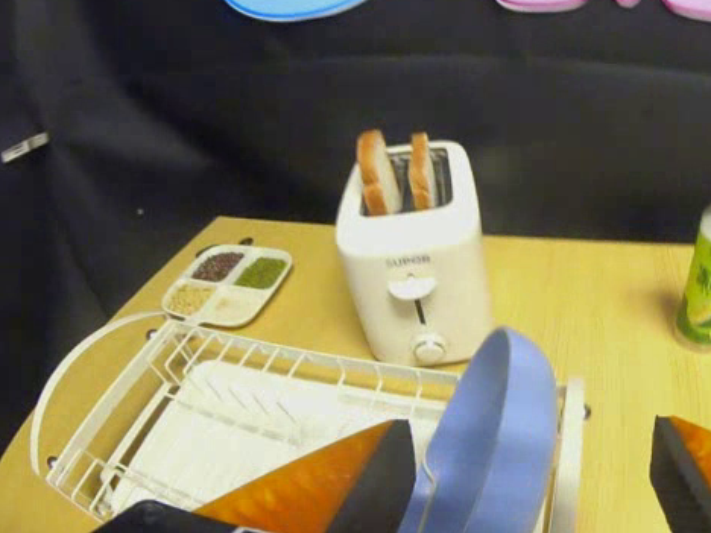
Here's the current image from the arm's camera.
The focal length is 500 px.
depth of the dish rack at (167, 406) (inches): 19.3
foreground pick, the spot at pixel (377, 401) vs the spot at pixel (541, 284): spot at pixel (377, 401)
foreground pick, the spot at pixel (413, 307) vs the spot at pixel (259, 15): spot at pixel (413, 307)
spatial distance the dish rack at (167, 406) to the spot at pixel (541, 284) (inches): 17.5
depth reading for the spot at pixel (278, 140) (inches): 28.4
the spot at pixel (183, 47) z-depth (inches): 26.3
